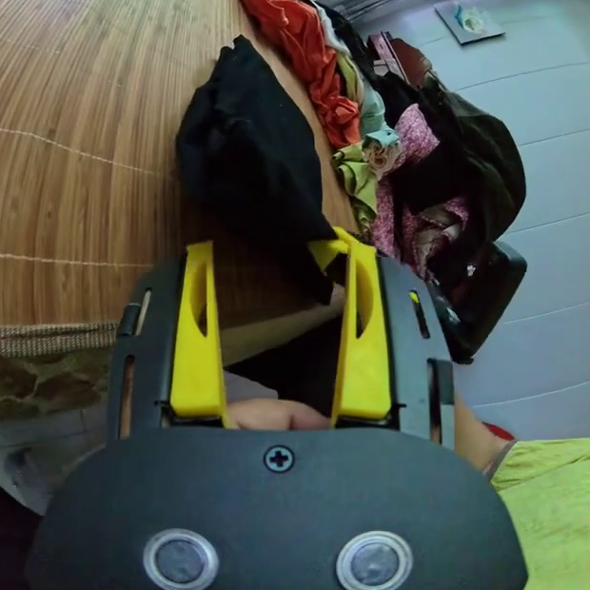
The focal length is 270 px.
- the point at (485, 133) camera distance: 0.714 metres
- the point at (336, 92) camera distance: 0.538 metres
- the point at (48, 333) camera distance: 0.104 metres
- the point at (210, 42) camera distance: 0.231 metres
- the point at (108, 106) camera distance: 0.133 metres
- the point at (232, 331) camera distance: 0.236 metres
